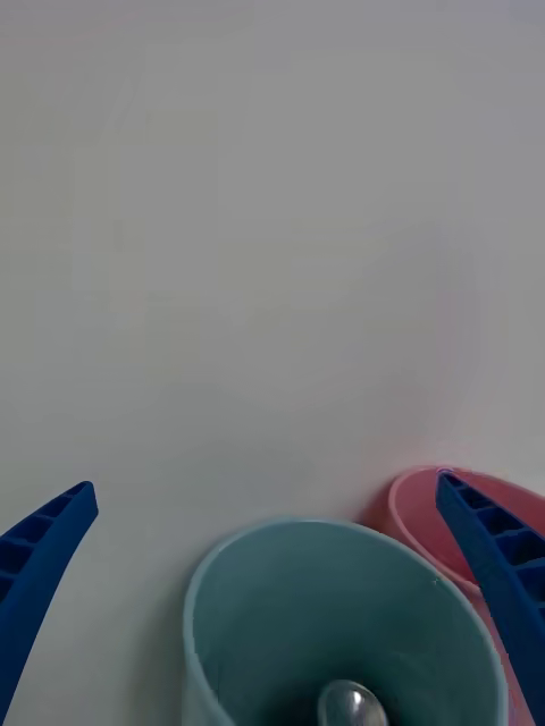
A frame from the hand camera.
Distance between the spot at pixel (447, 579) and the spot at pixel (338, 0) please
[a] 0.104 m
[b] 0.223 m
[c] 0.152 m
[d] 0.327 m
d
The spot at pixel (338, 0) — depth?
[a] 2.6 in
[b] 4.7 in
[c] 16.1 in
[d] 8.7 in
d
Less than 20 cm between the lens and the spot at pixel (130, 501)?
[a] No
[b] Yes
a
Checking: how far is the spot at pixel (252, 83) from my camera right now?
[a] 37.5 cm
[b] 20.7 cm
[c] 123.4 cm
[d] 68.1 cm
b
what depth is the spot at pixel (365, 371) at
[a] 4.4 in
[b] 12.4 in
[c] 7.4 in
b
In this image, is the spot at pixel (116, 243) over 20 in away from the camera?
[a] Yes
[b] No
b
